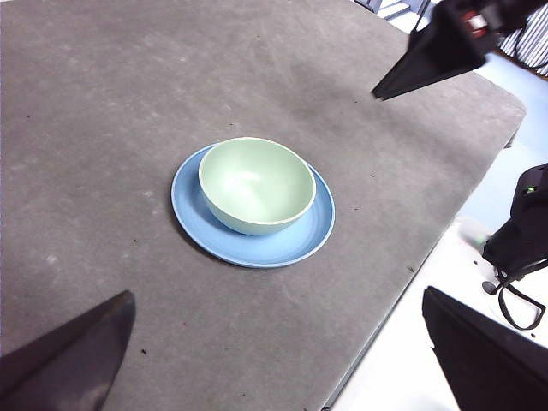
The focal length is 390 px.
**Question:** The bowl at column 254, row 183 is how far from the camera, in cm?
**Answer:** Roughly 51.0 cm from the viewpoint.

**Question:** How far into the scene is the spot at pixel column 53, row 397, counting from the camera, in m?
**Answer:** I'd say 0.085 m.

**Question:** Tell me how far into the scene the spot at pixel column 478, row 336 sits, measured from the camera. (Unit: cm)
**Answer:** Its depth is about 9.1 cm.

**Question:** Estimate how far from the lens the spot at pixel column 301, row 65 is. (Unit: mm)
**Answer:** 742 mm or so.

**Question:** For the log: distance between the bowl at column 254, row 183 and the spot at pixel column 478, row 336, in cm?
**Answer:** Somewhere around 43.1 cm.

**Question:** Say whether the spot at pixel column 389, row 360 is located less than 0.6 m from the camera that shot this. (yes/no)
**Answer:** Yes

